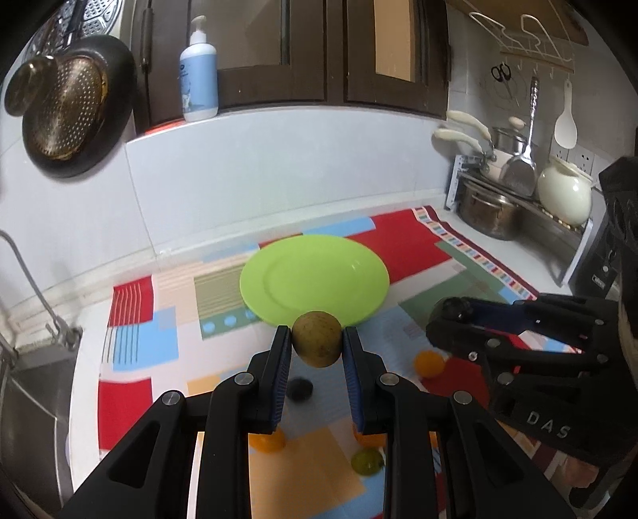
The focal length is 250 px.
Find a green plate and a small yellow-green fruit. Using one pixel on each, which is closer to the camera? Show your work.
Green plate: pixel (295, 276), depth ≈ 37.6 cm
Small yellow-green fruit: pixel (318, 345), depth ≈ 10.7 cm
Compare the depths: 10.7 < 37.6
Answer: small yellow-green fruit
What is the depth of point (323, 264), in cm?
39.9
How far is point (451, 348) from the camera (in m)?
0.12
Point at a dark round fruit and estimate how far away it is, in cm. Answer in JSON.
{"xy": [300, 388], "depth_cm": 21.5}
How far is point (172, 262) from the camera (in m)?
0.37
